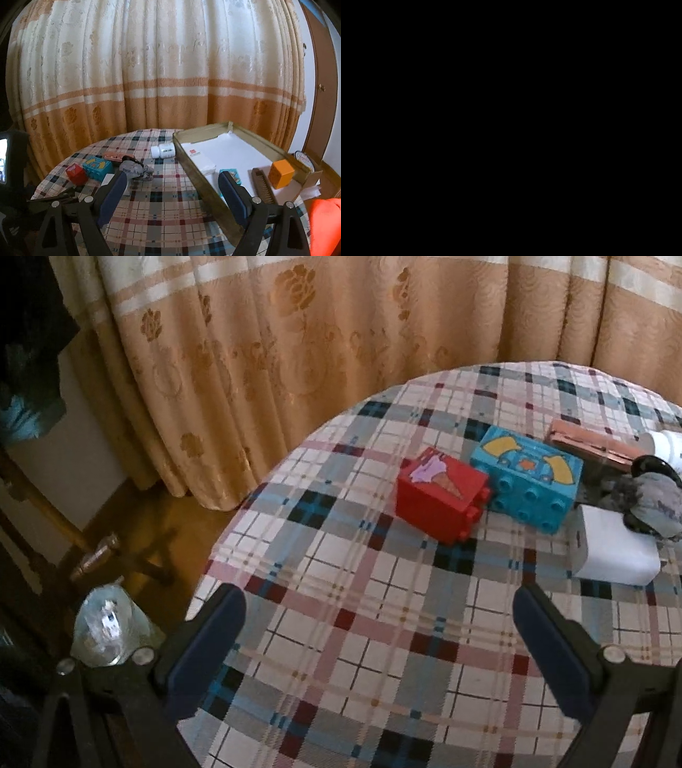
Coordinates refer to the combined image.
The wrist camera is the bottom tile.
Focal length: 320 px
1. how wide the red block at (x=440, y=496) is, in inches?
I'd say 1.8 in.
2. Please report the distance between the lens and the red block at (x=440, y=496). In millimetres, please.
154 mm from the camera.
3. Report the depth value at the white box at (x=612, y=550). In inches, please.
Depth: 5.1 in.
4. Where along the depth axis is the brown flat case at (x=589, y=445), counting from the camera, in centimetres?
Its depth is about 16.4 cm.
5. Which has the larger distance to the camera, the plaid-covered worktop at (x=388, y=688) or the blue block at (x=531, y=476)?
The blue block, I'd say.
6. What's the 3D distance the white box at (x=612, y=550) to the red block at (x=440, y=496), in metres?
~0.096 m
